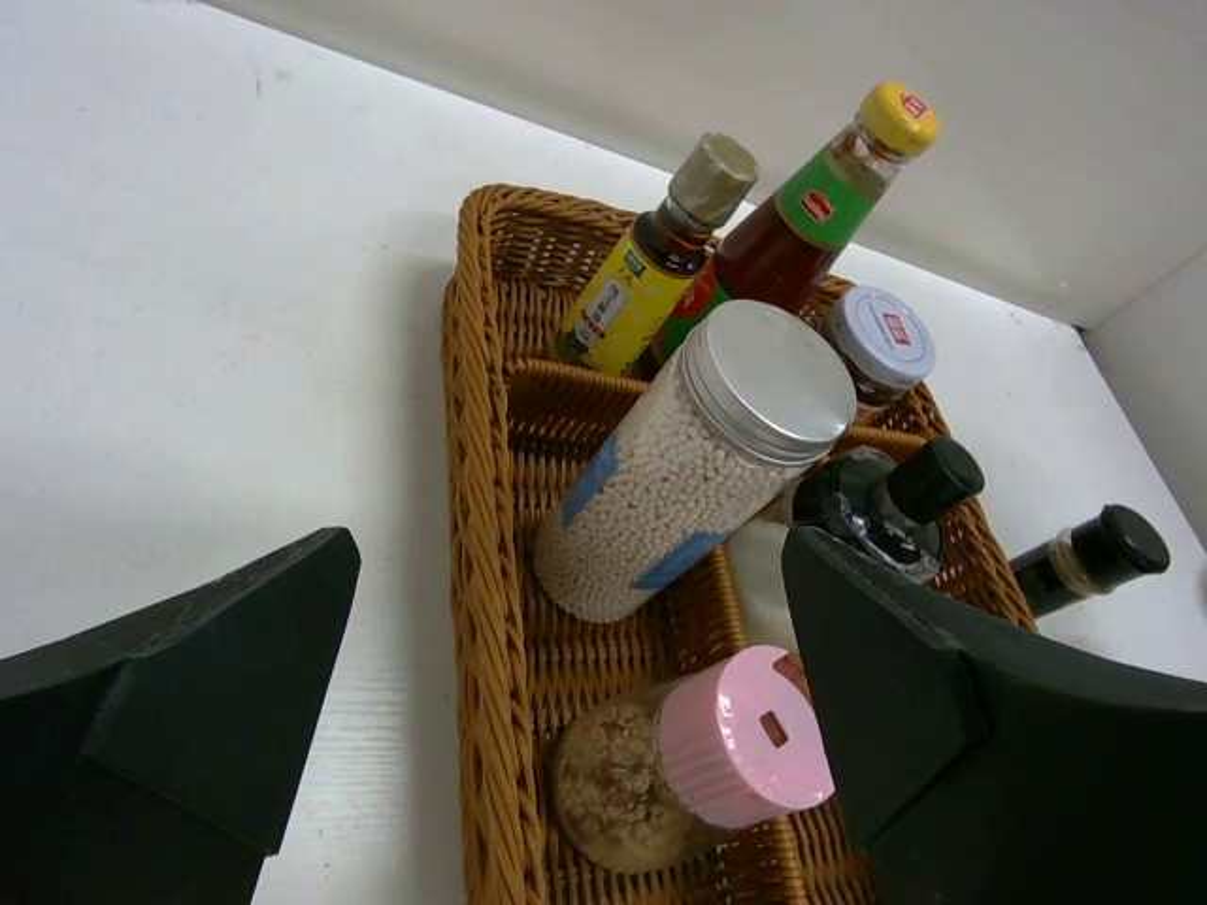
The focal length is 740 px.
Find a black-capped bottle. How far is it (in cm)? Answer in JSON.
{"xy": [1113, 547], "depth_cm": 38.1}
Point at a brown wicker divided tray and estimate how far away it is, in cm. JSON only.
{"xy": [530, 419], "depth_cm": 35.3}
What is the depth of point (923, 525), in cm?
26.7
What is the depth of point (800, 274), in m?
0.346
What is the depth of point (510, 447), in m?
0.357
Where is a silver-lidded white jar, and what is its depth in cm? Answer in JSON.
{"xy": [751, 400], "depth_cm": 21.7}
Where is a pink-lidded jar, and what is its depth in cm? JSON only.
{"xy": [685, 762], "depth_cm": 21.4}
